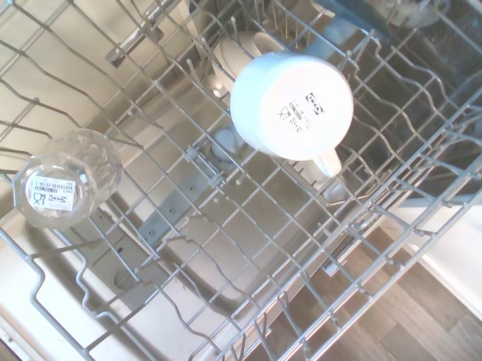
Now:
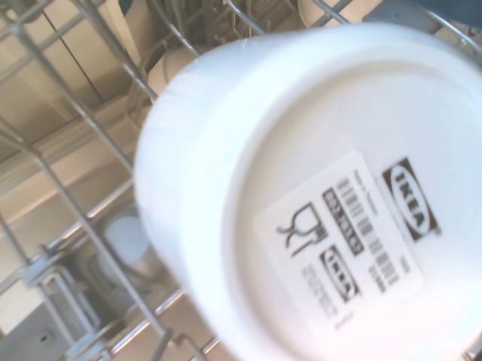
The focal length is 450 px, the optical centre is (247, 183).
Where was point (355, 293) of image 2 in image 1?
[300, 130]
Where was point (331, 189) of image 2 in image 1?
[291, 102]
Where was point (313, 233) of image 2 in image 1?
[287, 114]
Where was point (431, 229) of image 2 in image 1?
[321, 111]
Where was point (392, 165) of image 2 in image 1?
[307, 94]
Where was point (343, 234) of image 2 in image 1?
[295, 114]
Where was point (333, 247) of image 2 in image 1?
[293, 118]
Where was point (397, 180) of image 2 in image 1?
[309, 98]
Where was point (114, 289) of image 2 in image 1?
[220, 162]
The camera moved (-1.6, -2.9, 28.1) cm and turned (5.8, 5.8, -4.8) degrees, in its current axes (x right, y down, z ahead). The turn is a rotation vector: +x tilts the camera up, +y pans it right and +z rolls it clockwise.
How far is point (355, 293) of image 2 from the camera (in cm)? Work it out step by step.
Match in image 1: (300, 130)
Lens distortion: small
Corrected for the turn = (300, 130) rotated by (-5.8, -5.8, 4.8) degrees = (256, 179)
Shift in y = 179 - 293 = -114 px
Pixels from centre = 179 - 183 = -4 px
Depth = (focal length × move down - pixels from centre × move ahead) / shift = (450 × (-2.9) - (-4) × 28.1) / (-114) = (-1305 - (-112.4)) / (-114) = -1192.6 / (-114) = 10.5 cm
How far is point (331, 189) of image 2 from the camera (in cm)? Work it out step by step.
Match in image 1: (291, 102)
Lens distortion: small
Corrected for the turn = (291, 102) rotated by (-5.8, -5.8, 4.8) degrees = (250, 151)
Shift in x = 250 - 331 = -81 px
Pixels from centre = 250 - 247 = 3 px
Depth = (focal length × move right - pixels from centre × move ahead) / shift = (450 × (-1.6) - 3 × 28.1) / (-81) = (-720 - 84.3) / (-81) = -804.3 / (-81) = 9.9 cm
